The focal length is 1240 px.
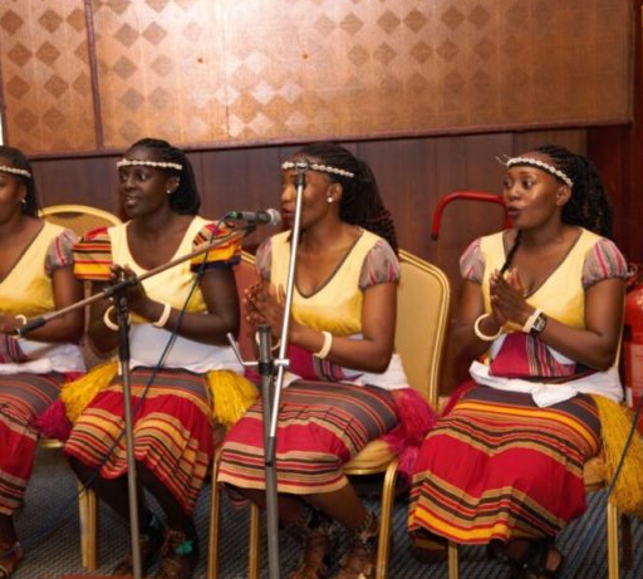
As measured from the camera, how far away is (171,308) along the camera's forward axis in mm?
4000

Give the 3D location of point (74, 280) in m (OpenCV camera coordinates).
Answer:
(-0.85, -0.03, 4.29)

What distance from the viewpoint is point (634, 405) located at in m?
5.35

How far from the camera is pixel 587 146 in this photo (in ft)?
18.3

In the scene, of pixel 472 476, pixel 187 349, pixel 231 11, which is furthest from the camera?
pixel 231 11

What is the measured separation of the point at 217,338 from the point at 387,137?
1.58 m

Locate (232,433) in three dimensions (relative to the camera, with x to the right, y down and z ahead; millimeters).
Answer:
(-269, 439, 3779)

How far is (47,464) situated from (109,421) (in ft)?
5.30

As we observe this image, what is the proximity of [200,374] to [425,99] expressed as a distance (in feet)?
5.92

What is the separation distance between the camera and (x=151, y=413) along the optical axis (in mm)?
3911

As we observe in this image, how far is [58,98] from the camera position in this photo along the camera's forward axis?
5205 mm

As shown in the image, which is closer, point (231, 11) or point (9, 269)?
point (9, 269)

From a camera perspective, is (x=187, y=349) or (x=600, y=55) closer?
(x=187, y=349)

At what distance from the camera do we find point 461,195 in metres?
4.97

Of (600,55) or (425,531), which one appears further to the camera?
(600,55)

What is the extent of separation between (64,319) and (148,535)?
0.78 m

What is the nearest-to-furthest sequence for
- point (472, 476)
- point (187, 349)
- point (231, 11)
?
point (472, 476) → point (187, 349) → point (231, 11)

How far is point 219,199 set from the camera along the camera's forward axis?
5516 millimetres

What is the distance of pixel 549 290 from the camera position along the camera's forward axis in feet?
12.0

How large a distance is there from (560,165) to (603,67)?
1772 mm

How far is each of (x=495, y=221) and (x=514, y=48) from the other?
760 millimetres

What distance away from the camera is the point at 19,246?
4.34 m

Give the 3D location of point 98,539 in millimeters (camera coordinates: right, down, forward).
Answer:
(-766, 859, 4271)
